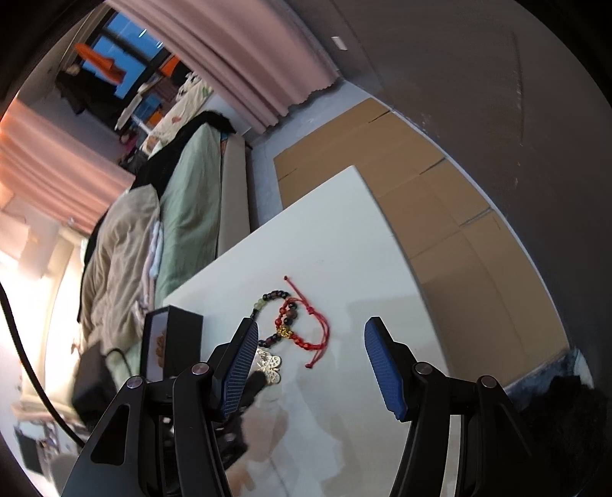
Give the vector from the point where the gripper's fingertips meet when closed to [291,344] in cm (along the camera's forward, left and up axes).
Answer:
(9.0, 1.8, -4.2)

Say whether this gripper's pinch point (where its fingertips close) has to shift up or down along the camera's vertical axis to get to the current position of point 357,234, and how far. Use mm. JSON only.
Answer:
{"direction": "up", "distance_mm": 64}

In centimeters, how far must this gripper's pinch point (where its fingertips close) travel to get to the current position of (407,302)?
8.6

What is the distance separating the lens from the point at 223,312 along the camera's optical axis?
0.297 meters

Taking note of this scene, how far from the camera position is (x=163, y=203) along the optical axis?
0.743 m

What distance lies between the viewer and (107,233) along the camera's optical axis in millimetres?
593

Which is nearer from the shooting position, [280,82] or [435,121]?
[435,121]

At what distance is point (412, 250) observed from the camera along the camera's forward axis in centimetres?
63.0

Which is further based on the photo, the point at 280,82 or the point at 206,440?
the point at 280,82

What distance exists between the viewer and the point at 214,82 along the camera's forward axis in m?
1.021

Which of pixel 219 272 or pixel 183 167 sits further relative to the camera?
pixel 183 167

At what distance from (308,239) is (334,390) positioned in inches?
6.15

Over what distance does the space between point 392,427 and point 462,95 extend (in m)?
0.636

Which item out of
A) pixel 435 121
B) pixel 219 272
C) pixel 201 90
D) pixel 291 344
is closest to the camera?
pixel 291 344

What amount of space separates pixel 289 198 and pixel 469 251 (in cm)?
77.5

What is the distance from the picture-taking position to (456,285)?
1.718ft

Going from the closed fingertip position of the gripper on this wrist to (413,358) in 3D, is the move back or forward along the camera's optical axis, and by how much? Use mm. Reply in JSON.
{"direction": "back", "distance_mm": 47}

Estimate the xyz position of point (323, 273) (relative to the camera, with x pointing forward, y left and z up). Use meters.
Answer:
(0.230, -0.013, -0.010)

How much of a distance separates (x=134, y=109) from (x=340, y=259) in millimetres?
2002

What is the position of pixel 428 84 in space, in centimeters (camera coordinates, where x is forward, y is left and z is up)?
(45.8, -33.9, 50.7)

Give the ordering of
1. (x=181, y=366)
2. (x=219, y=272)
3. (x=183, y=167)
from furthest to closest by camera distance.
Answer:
(x=183, y=167), (x=219, y=272), (x=181, y=366)

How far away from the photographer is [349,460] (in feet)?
0.464

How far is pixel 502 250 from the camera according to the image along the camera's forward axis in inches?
18.56

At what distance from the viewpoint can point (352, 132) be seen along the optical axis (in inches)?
38.77

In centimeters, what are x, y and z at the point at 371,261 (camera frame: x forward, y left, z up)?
(20.2, -5.5, 0.1)

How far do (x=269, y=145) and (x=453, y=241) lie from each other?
49.82 inches

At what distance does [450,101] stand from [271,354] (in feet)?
2.270
